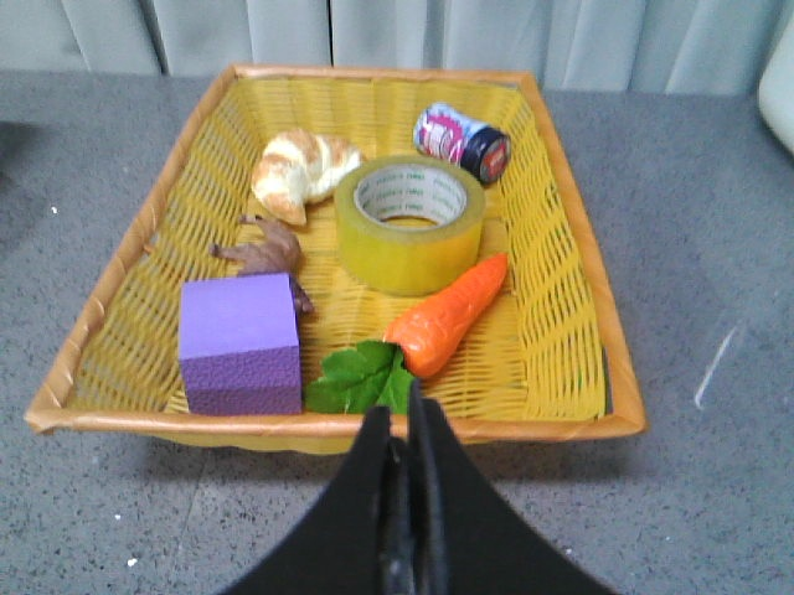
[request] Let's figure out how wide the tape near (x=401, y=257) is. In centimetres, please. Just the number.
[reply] 10.2
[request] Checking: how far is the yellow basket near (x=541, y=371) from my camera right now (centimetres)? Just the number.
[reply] 36.6
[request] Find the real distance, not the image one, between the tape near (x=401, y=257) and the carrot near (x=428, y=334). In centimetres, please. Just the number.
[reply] 7.5
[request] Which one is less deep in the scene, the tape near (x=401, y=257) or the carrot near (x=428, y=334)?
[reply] carrot
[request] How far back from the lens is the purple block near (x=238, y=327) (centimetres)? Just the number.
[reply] 32.1
